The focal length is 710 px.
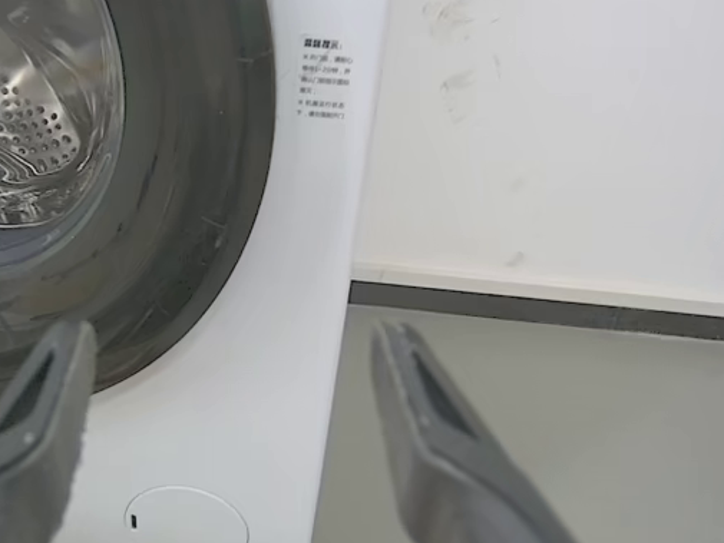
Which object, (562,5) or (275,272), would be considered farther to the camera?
(562,5)

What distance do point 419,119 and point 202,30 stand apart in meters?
0.690

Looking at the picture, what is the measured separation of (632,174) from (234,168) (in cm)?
81.8

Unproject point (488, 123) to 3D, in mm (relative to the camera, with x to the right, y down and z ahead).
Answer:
(168, -206, 1053)

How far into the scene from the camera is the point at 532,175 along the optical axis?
1091 millimetres

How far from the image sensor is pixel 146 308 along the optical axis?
0.463 meters

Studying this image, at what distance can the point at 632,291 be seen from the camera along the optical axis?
1184 millimetres

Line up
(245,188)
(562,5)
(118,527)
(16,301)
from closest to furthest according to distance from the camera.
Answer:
(245,188), (16,301), (118,527), (562,5)

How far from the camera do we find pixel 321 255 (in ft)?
1.593

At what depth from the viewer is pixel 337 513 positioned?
78.1 centimetres

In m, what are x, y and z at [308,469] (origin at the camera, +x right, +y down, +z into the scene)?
(-0.044, 0.162, 0.579)

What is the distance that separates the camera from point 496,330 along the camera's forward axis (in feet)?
3.840

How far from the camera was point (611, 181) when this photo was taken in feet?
3.606

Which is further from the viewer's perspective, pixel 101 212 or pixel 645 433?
pixel 645 433

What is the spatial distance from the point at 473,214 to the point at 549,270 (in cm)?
15.4

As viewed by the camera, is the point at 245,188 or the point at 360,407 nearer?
the point at 245,188

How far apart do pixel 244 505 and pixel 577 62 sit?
73.7 cm

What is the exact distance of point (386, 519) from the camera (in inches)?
30.94

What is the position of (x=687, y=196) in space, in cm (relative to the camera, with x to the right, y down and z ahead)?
(45.2, -10.5, 111.5)

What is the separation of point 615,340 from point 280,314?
32.27 inches

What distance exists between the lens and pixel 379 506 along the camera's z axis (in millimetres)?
803

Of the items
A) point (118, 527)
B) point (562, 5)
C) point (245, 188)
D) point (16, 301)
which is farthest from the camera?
point (562, 5)

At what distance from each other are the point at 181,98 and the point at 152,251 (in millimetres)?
103
